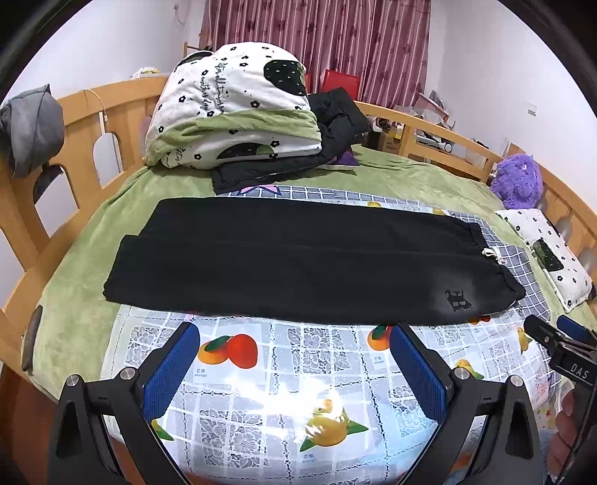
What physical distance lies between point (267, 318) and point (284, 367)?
0.083m

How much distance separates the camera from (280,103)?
1.874 feet

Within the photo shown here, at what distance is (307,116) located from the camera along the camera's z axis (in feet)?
2.086

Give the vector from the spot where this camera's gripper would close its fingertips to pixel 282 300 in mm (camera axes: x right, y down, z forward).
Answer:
(-18, 30, 230)

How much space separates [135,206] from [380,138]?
1947mm

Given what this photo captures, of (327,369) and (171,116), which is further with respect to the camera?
(171,116)

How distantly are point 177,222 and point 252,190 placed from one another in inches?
9.64

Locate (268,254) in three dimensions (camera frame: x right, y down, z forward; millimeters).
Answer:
(-47, -9, 426)

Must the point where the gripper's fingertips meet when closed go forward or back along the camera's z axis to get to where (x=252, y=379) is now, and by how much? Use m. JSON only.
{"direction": "forward", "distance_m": 0.136}

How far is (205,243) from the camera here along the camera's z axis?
432mm

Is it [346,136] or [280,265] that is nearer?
[280,265]

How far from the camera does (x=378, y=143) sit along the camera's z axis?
69.93 inches

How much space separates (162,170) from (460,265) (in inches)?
38.92

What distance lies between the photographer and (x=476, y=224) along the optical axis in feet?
1.835

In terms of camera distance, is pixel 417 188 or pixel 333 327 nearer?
pixel 333 327

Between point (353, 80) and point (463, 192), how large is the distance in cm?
162.7

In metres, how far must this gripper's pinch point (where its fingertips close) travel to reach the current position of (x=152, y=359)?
0.081

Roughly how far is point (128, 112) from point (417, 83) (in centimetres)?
268.4

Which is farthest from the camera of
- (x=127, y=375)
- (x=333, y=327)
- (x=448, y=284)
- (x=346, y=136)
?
(x=346, y=136)

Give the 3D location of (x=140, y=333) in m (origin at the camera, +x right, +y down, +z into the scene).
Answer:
(-0.239, 0.115, 0.287)

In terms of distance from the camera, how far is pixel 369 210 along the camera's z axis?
58.2 cm

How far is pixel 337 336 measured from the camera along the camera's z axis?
1.087 ft

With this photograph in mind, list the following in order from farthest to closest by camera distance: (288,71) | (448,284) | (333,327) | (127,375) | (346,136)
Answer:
1. (346,136)
2. (288,71)
3. (448,284)
4. (333,327)
5. (127,375)

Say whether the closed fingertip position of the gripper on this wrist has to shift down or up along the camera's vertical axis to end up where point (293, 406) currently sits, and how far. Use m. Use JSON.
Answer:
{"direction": "down", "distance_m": 0.150}

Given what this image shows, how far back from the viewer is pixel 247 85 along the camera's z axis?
20.71 inches

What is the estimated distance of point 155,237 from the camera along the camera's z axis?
1.336ft

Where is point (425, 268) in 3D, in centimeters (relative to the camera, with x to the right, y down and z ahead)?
(27.4, 1.9, 42.3)
